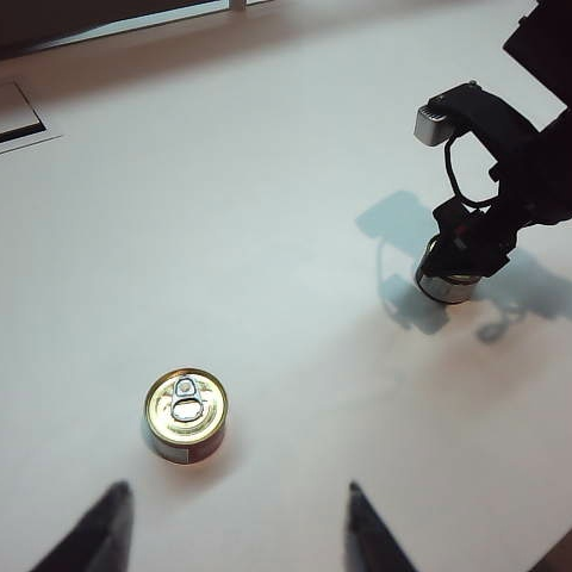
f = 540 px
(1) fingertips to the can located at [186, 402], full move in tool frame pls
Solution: Left by 6.1cm / down by 16.1cm / forward by 21.1cm.
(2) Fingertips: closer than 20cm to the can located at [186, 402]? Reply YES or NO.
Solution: NO.
